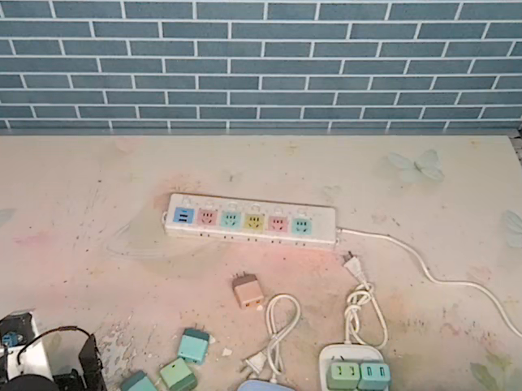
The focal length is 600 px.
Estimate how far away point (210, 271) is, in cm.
103.2
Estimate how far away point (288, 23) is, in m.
1.072
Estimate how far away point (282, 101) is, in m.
1.214
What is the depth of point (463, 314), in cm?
98.0
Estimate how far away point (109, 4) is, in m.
1.038
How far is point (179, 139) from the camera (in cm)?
123.2
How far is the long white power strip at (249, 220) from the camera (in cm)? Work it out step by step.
Opposite edges: (162, 213), (336, 226)
True span ~ 31.0 cm
Apparent span = sqrt((336 - 162)**2 + (226 - 213)**2) = 174 px
Depth = focal length * true span / apparent span = 600 * 31.0 / 174 = 106.9 cm
